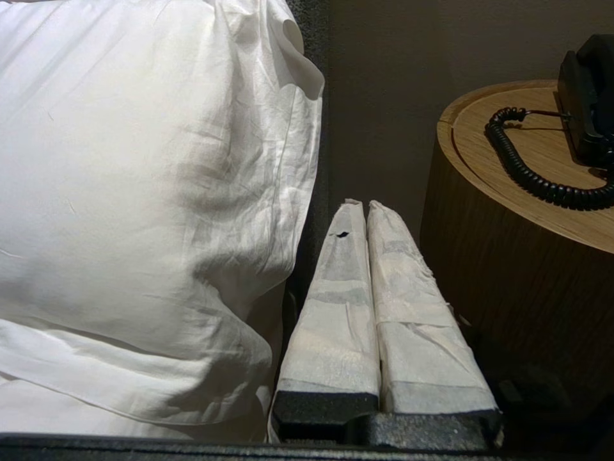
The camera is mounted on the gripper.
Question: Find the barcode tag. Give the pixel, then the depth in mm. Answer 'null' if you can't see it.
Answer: null

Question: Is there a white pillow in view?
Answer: yes

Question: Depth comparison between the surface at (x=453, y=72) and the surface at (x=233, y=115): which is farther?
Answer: the surface at (x=453, y=72)

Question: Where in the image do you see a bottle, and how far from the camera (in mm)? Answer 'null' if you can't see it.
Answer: null

